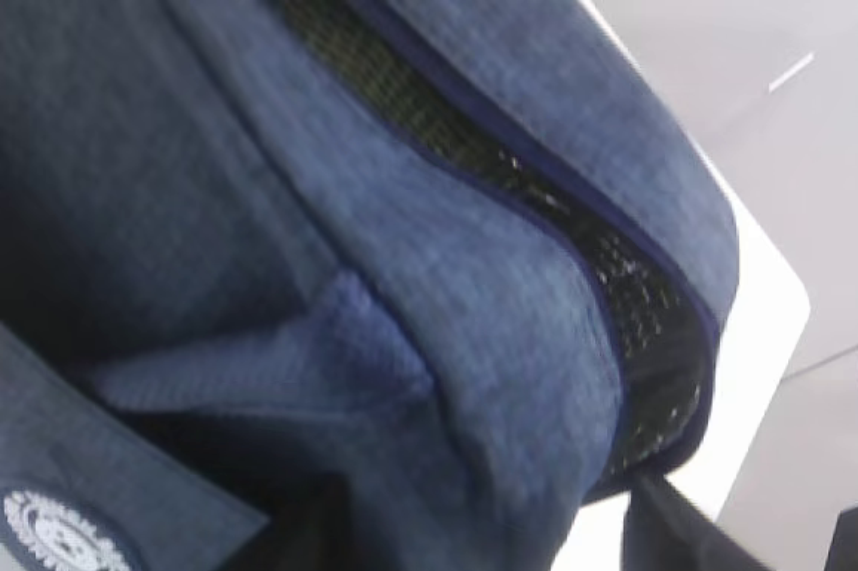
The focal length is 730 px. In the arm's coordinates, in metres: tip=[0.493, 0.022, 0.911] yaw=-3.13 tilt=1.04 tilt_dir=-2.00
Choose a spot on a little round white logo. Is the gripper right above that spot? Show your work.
Little round white logo: pixel (57, 534)
Where the gripper would land: (488, 524)
Offset right in the picture ≈ -0.054 m
Offset up in the picture ≈ 0.004 m
Picture right, in the arm's axes = (cos(yaw), sin(yaw)) = (cos(-3.13), sin(-3.13)) = (-1.000, -0.012)
Picture up, in the arm's axes = (-sin(yaw), cos(yaw)) = (0.012, -1.000)
Move = offset right × picture right + offset up × picture up = -0.054 × (-1.000, -0.012) + 0.004 × (0.012, -1.000) = (0.054, -0.003) m
New position = tip + move = (0.493, 0.022) + (0.054, -0.003) = (0.547, 0.019) m
Length of the move = √(0.054² + (-0.003)²) = 0.054 m
Lined up (within 0.02 m)? 0.054 ≥ 0.02, so no
